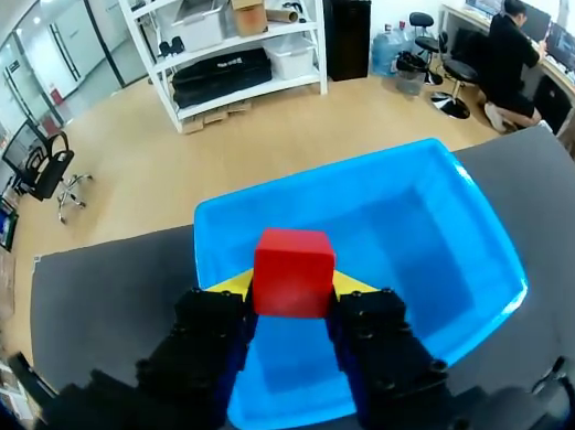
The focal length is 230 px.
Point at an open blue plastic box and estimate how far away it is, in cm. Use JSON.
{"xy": [429, 234], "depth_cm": 20.0}
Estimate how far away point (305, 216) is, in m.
0.205
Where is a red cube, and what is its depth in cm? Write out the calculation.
Position in the image: (294, 270)
Endpoints: (253, 271), (333, 275)
Size in pixels = √((333 - 253)² + (275 - 271)²) = 80 px
Real size ≈ 3.2 cm
Distance from the camera = focal length · real size / size in pixels = 230 · 3.2 / 80 = 9.2 cm
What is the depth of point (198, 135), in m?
1.481
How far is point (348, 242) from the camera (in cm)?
20.7
